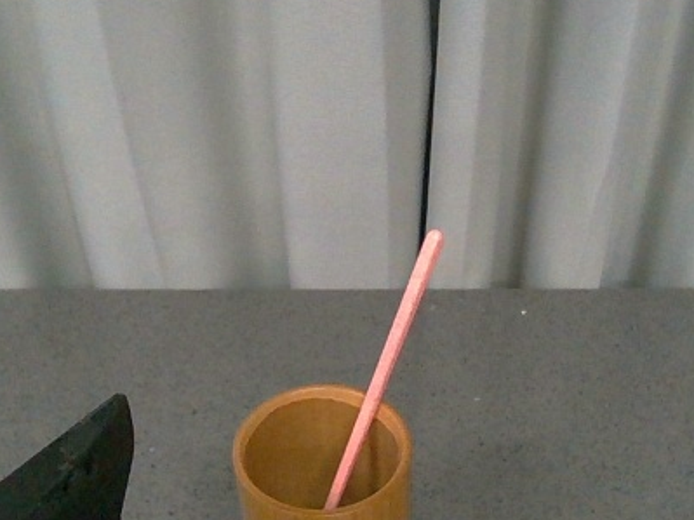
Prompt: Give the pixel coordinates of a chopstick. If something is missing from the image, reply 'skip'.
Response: 385,362

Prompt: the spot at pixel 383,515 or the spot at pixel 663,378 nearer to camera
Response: The spot at pixel 383,515

